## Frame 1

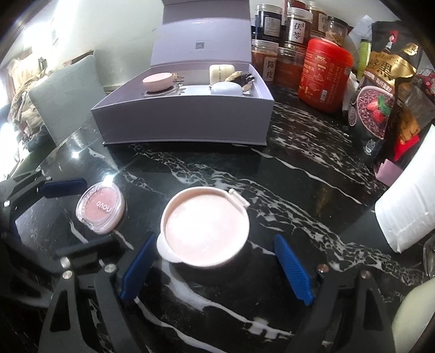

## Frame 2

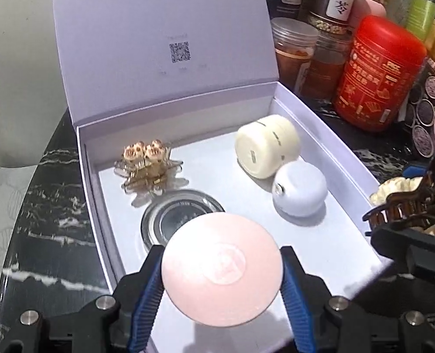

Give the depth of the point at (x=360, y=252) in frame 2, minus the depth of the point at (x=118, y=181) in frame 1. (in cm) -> 6.5 centimetres
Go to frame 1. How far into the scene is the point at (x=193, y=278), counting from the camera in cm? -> 10.3 centimetres
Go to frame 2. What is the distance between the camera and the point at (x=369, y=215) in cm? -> 11.2 centimetres
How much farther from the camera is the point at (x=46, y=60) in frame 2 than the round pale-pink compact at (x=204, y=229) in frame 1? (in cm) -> 31.8 centimetres
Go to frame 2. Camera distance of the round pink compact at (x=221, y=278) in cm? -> 9.8 centimetres
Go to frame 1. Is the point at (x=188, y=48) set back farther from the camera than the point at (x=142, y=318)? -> yep
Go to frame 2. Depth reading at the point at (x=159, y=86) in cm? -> 23.7 centimetres
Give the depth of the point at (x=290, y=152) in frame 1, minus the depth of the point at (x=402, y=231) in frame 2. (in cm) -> 9.1 centimetres
